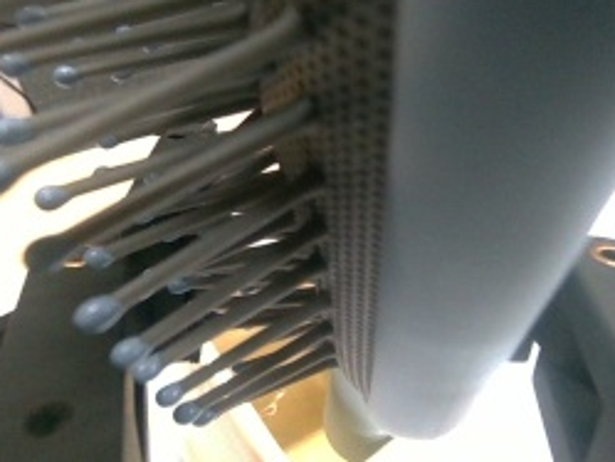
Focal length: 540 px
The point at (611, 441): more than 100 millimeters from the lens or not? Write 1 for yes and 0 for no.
0

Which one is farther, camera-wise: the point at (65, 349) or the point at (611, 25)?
point at (65, 349)

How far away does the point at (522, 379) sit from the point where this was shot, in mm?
303

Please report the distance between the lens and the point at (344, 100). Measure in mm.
52

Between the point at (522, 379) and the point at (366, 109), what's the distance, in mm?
292

